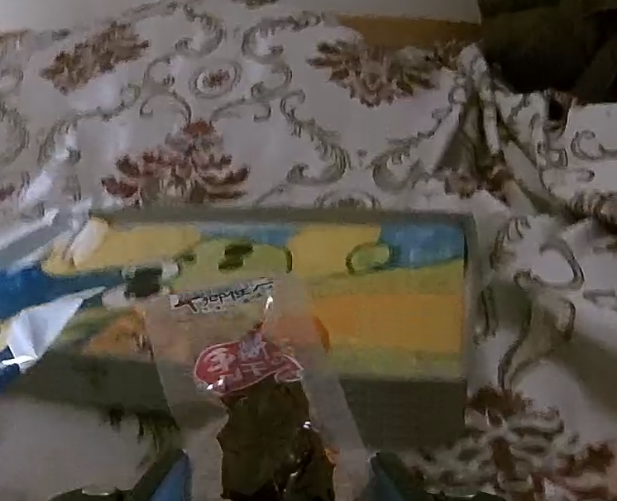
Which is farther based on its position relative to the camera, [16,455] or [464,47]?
[464,47]

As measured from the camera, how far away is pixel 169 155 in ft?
2.271

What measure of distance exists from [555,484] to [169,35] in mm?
784

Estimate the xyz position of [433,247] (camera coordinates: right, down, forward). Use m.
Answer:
(0.095, -0.003, 0.466)

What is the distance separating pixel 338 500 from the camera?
0.130m

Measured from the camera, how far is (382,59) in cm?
78.8

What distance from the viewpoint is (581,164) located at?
0.521 meters

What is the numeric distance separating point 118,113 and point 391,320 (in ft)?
1.622

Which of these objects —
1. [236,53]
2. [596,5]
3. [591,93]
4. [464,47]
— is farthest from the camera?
[464,47]

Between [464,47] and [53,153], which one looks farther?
[464,47]

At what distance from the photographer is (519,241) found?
1.446 ft

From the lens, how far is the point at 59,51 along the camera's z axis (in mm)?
853

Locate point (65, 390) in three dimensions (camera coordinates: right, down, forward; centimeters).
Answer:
(-13.0, 7.3, 30.7)

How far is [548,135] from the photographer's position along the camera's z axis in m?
0.576

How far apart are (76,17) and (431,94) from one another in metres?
0.857

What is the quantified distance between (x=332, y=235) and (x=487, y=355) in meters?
0.192

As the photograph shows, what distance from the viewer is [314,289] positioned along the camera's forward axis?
428 millimetres
